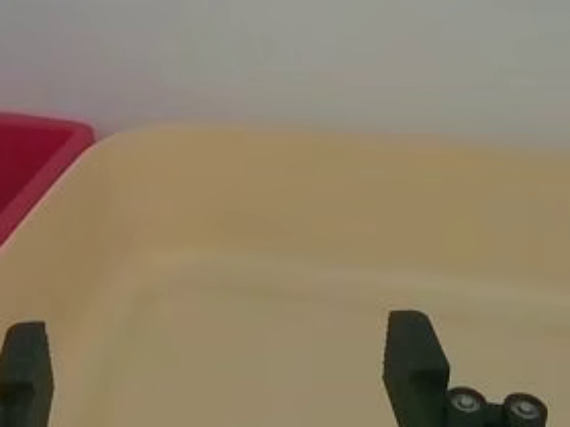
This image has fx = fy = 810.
Operator: Estimate depth: the spot at (321, 66).
Robot: approximately 0.401 m
Operator: Estimate how far from the lens the spot at (95, 58) is.
Robot: approximately 0.409 m
Operator: Please tell me the depth of the spot at (381, 188) as seen from the camera.
Robot: approximately 0.404 m
Operator: Please report the distance between the lens and the spot at (505, 144).
Robot: approximately 0.410 m
Operator: If you measured straight from the spot at (505, 144) to the spot at (354, 407) with a ruler, what would you get?
Robot: approximately 0.152 m
